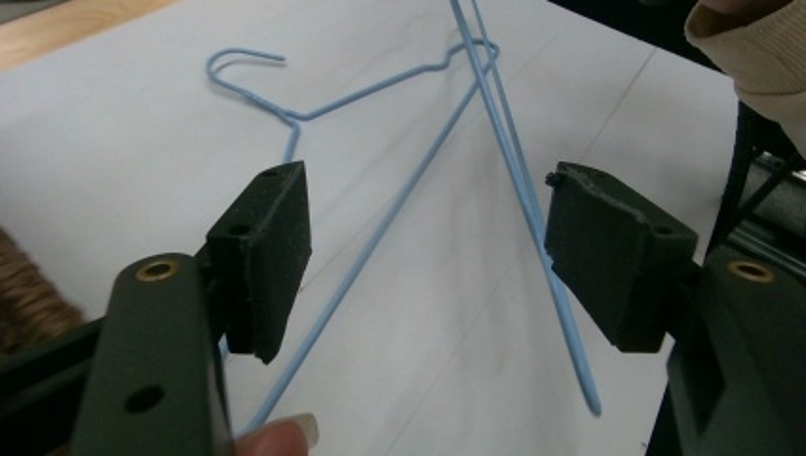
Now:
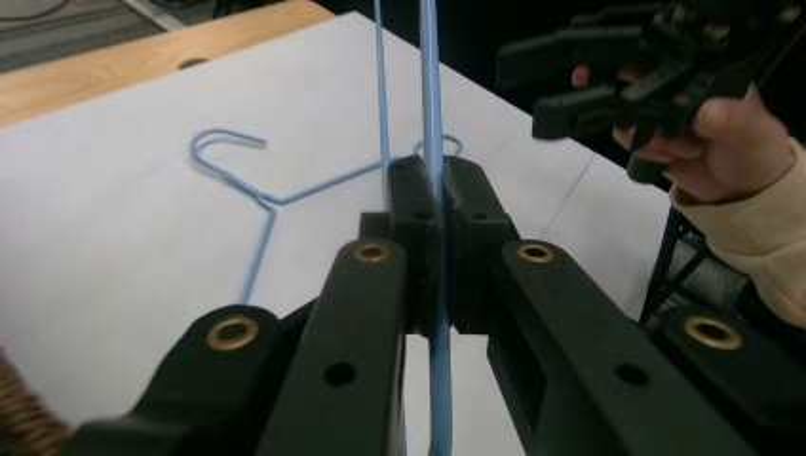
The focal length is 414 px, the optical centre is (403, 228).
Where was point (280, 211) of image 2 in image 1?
[304, 127]
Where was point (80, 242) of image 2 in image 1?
[105, 167]
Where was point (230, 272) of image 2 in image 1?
hidden
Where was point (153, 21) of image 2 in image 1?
out of view
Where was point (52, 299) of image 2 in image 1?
[82, 221]
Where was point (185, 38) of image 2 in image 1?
out of view
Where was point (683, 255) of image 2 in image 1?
[756, 180]
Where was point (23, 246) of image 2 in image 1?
[51, 173]
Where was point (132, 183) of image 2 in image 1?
[151, 108]
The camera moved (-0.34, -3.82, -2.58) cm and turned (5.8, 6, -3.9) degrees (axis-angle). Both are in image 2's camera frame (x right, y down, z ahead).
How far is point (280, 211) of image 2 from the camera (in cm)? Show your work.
Match in image 1: (304, 127)
Lens distortion: small
Corrected for the turn = (304, 127) rotated by (-5.8, -6, 3.9) degrees = (265, 160)
Parallax in y = 160 - 211 = -51 px
Pixels from centre = 160 - 228 = -68 px
Depth = (focal length * move down - pixels from centre * move ahead) / parallax = (414 * (-3.82) - (-68) * (-2.58)) / (-51) = (-1581.48 - 175.44) / (-51) = -1756.92 / (-51) = 34.4 cm
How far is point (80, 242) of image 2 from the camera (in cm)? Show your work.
Match in image 1: (105, 167)
Lens distortion: small
Corrected for the turn = (105, 167) rotated by (-5.8, -6, 3.9) degrees = (42, 183)
Parallax in y = 183 - 242 = -59 px
Pixels from centre = 183 - 228 = -45 px
Depth = (focal length * move down - pixels from centre * move ahead) / parallax = (414 * (-3.82) - (-45) * (-2.58)) / (-59) = (-1581.48 - 116.1) / (-59) = -1697.58 / (-59) = 28.8 cm
